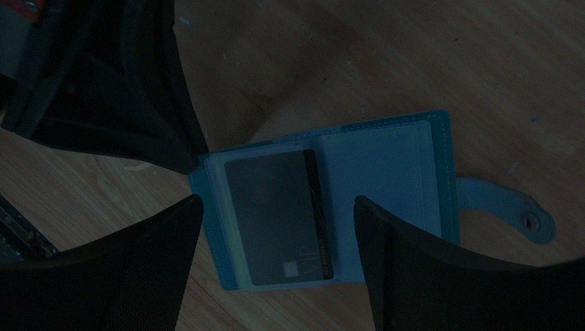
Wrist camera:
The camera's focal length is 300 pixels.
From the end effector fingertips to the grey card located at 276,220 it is 3.4 cm.
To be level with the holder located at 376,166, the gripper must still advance 2.9 cm.
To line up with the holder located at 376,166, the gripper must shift right.
